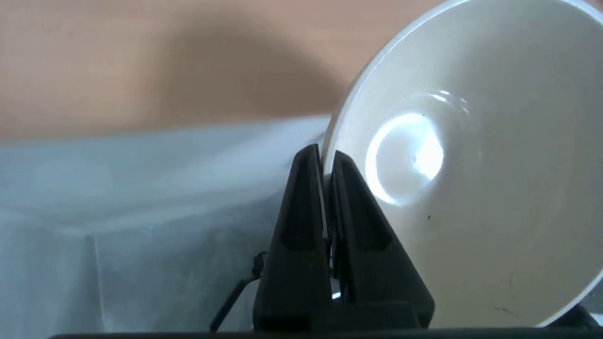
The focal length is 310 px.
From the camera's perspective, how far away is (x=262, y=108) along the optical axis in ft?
0.72

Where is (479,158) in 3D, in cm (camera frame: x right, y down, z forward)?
(10.7, -0.9, 18.3)

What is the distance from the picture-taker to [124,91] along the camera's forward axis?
0.623 ft

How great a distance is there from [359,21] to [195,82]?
0.499ft

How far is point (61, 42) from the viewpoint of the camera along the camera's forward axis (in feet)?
0.60

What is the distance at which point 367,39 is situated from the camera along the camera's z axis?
0.868 feet

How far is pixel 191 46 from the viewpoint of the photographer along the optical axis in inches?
8.13

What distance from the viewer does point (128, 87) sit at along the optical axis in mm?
190

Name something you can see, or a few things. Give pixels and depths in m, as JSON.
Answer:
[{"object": "bowl", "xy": [480, 160], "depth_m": 0.183}]

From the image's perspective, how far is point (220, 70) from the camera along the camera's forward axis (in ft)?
0.69

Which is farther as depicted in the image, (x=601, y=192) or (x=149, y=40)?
(x=149, y=40)

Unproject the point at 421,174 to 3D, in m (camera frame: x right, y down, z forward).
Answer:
(0.074, 0.000, 0.187)

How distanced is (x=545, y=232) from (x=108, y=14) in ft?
0.93

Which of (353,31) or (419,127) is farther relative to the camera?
(353,31)

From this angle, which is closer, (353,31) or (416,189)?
(416,189)

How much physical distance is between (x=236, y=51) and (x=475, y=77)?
15.3 centimetres

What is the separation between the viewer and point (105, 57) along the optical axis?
0.19 meters

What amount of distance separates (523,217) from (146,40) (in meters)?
0.25
